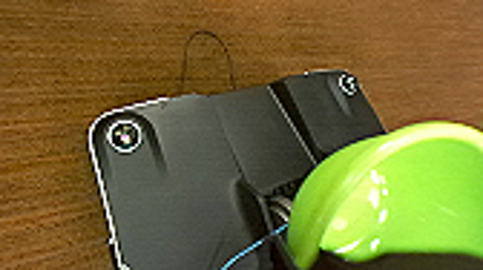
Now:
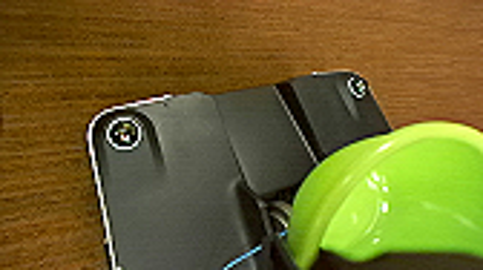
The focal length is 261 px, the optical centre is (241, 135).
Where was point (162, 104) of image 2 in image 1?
[159, 107]
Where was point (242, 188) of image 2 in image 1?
[243, 185]
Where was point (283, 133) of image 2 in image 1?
[279, 131]
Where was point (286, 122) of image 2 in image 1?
[281, 120]
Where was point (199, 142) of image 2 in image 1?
[199, 142]
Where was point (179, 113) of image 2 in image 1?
[178, 115]
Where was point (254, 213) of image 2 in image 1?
[254, 210]
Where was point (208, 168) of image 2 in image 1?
[208, 167]
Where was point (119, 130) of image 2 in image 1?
[119, 133]
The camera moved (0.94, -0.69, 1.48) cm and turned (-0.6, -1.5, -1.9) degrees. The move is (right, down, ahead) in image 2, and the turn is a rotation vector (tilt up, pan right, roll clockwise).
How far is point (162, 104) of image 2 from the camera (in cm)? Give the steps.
Same point in image 1: (159, 107)
Lens distortion: small
With the camera's turn undone = (159, 107) rotated by (0.6, 1.5, 1.9) degrees = (167, 102)
Disparity in x = 167 - 162 = 5 px, too small to triangulate
Depth ~ 47.7 cm
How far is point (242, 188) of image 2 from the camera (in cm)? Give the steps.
Same point in image 1: (243, 185)
Lens distortion: small
With the camera's turn undone = (243, 185) rotated by (0.6, 1.5, 1.9) degrees = (248, 182)
Disparity in x = 248 - 242 = 6 px, too small to triangulate
Depth ~ 44.8 cm
